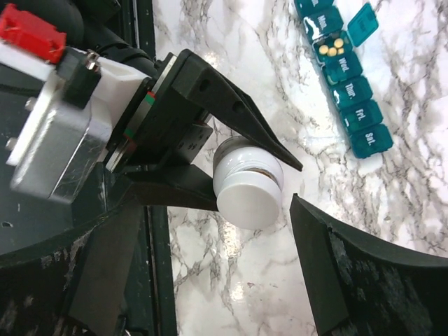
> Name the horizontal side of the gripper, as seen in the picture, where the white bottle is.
Right
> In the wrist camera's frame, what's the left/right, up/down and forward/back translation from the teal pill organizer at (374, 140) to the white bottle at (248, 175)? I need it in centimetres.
Left: 15 cm, down: 3 cm, back: 13 cm
